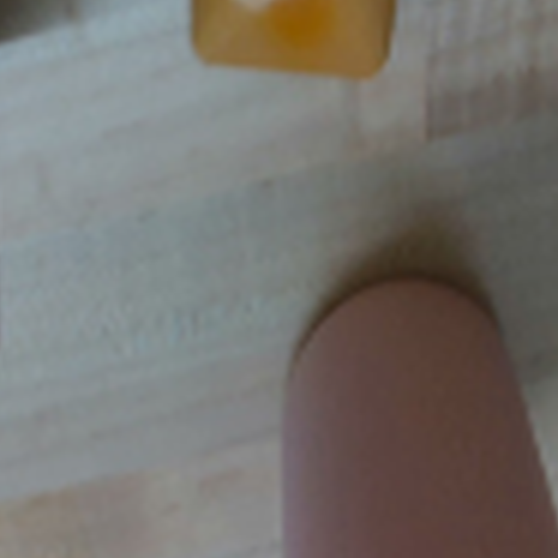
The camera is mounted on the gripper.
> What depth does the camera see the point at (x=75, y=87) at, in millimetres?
178
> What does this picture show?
It shows a pale wood-grained surface with a rounded pinkish-brown finger-like shape at the lower right and part of a glossy amber object at the top.
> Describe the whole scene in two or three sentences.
A blurry close-up shows a pale, wood-grained surface with faint bands running across it. A rounded, pinkish-brown finger-like shape reaches in from the bottom right and casts a soft shadow. At the top edge, part of a shiny amber-orange object with rounded corners is visible.
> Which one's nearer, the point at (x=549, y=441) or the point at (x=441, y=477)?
point at (x=441, y=477)
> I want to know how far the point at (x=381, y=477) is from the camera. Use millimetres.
167
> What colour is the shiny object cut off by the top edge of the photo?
It is amber-orange.
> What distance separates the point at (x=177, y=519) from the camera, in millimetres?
247
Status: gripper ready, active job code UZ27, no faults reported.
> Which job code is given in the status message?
The active job code is UZ27.
